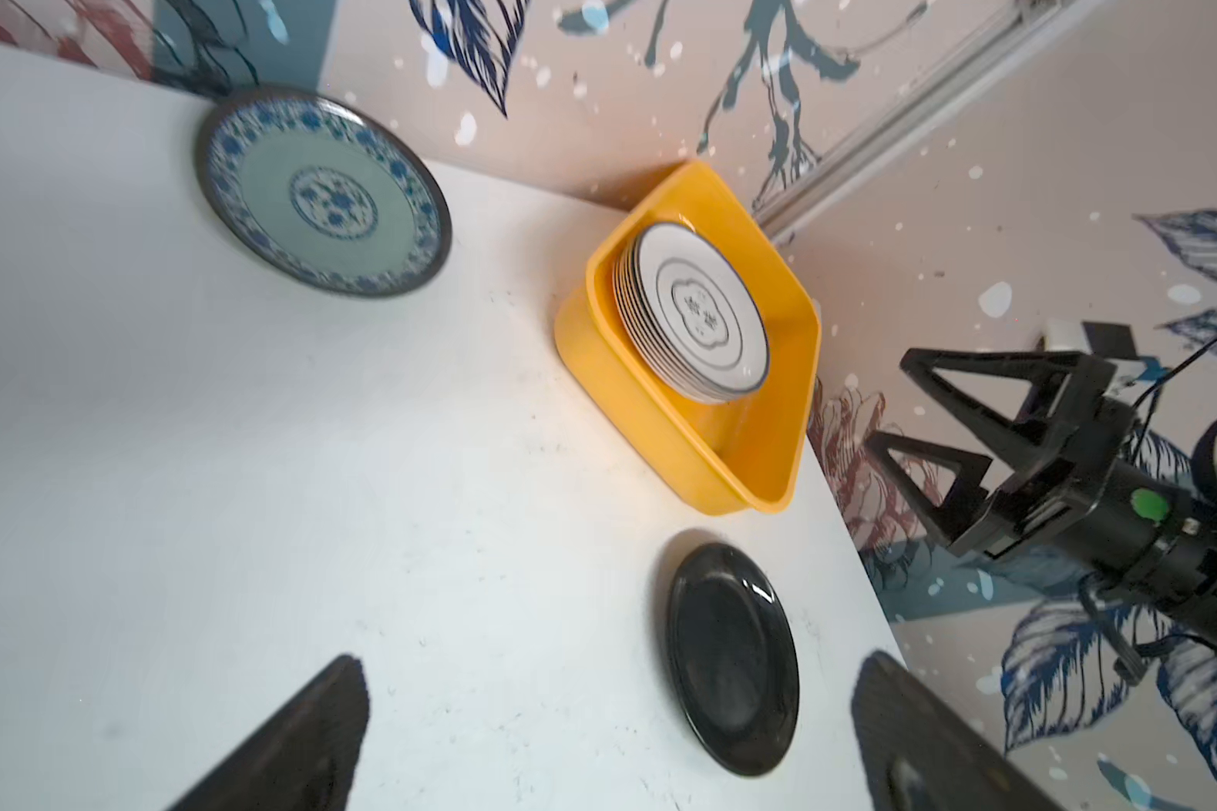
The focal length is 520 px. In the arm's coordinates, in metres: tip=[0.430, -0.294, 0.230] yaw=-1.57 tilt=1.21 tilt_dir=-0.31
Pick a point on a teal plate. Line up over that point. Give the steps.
Teal plate: at (321, 191)
Going straight down, the gripper lands at: (297, 745)
Offset right in the picture ≈ -0.078 m (as if seen from straight overhead; perspective puts the point's pixel right of the landing spot)
Offset up in the picture ≈ 0.285 m
Picture right, in the arm's axes = (cos(yaw), sin(yaw)) = (cos(-1.57), sin(-1.57)) = (0.001, -1.000)
Picture up, in the arm's axes = (-sin(yaw), cos(yaw)) = (1.000, 0.001)
Move = offset right * picture right + offset up * picture up = -0.078 * (0.001, -1.000) + 0.285 * (1.000, 0.001) = (0.285, 0.078) m
Goal = tip + move = (0.430, -0.294) + (0.285, 0.078) = (0.715, -0.216) m
Length of the move = sqrt(0.285^2 + 0.078^2) = 0.295 m
Already lined up (within 0.02 m)? 0.295 >= 0.02, so no
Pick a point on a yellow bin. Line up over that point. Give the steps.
Yellow bin: at (685, 444)
Going straight down, the gripper lands at: (297, 745)
Offset right in the picture ≈ 0.202 m
Offset up in the picture ≈ 0.182 m
Picture right, in the arm's axes = (cos(yaw), sin(yaw)) = (cos(-1.57), sin(-1.57)) = (0.001, -1.000)
Picture up, in the arm's axes = (-sin(yaw), cos(yaw)) = (1.000, 0.001)
Move = offset right * picture right + offset up * picture up = 0.202 * (0.001, -1.000) + 0.182 * (1.000, 0.001) = (0.182, -0.202) m
Goal = tip + move = (0.430, -0.294) + (0.182, -0.202) = (0.612, -0.496) m
Length of the move = sqrt(0.182^2 + (-0.202)^2) = 0.272 m
Already lined up (within 0.02 m)? 0.272 >= 0.02, so no
